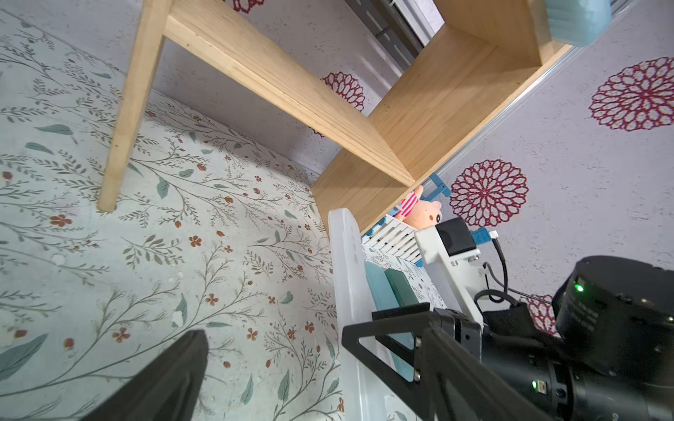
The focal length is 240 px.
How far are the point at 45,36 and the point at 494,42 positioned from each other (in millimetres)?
694

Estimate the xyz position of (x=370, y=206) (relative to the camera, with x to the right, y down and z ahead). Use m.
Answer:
(0.098, -0.004, 0.470)

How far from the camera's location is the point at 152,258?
269mm

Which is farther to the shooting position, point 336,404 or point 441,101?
point 441,101

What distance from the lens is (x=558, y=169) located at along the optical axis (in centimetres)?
64.3

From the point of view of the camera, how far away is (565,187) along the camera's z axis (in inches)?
24.57

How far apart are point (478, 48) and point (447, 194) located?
1.535ft

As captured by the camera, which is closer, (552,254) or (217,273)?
(217,273)

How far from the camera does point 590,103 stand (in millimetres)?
623

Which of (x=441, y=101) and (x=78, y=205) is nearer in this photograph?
(x=78, y=205)

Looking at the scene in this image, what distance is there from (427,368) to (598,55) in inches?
39.08

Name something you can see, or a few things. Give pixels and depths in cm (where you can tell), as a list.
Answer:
- frosted clear pencil case (347, 263)
- wooden shelf (420, 109): 42.8 cm

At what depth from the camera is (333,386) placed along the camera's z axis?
0.316 metres

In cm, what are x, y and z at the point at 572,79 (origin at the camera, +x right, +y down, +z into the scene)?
(70.9, -33.9, 66.3)

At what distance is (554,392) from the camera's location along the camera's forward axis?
0.552 feet

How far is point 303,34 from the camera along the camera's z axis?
1.678ft

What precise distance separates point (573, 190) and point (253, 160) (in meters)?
0.811

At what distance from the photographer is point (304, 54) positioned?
0.541m
